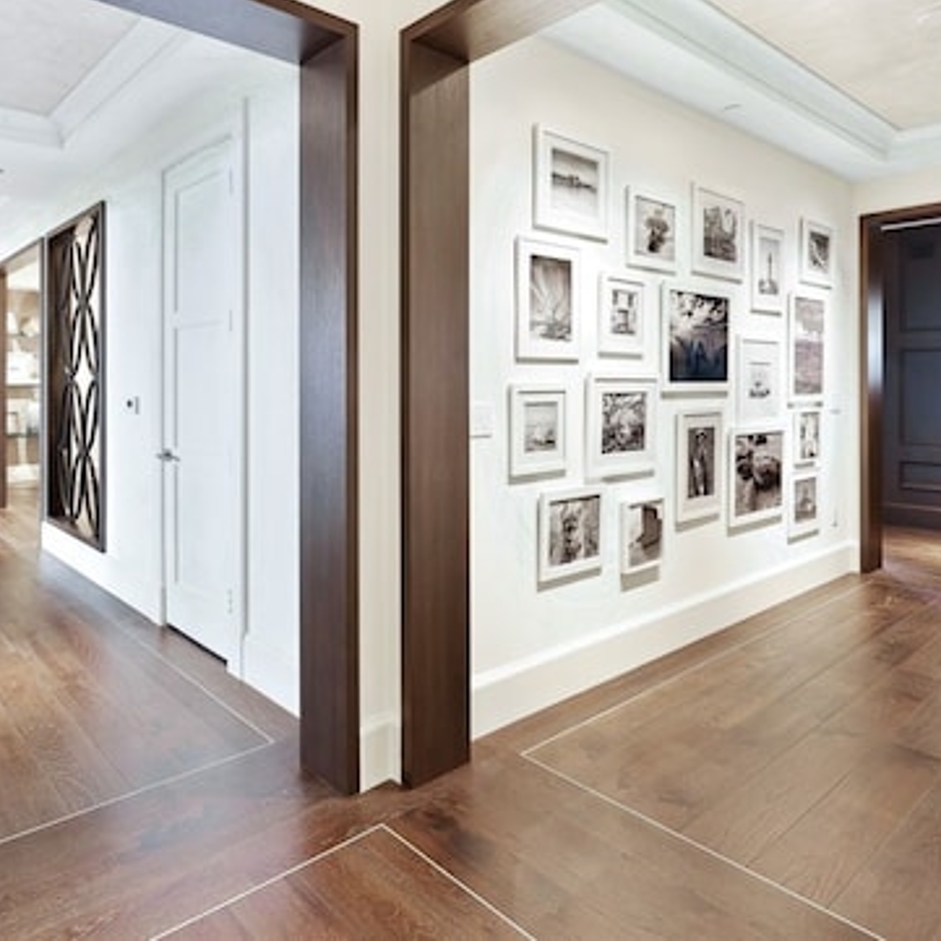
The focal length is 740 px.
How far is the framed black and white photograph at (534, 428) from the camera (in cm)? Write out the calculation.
Opposite edges: (538, 388), (537, 478)
True size ≈ 36.4 cm
Size in the image = √((538 - 537)² + (478 - 388)²) = 90 px
Distance from the camera = focal length · true size / size in the image = 740 · 36.4 / 90 = 299.3 cm
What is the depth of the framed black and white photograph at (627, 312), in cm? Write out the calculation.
Opposite edges: (627, 277), (627, 358)
True size ≈ 37.5 cm
Size in the image = 358 - 277 = 81 px
Distance from the camera = focal length · true size / size in the image = 740 · 37.5 / 81 = 342.6 cm
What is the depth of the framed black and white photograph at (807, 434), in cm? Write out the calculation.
Opposite edges: (807, 409), (807, 466)
True size ≈ 36.0 cm
Size in the image = 466 - 409 = 57 px
Distance from the camera = focal length · true size / size in the image = 740 · 36.0 / 57 = 467.4 cm
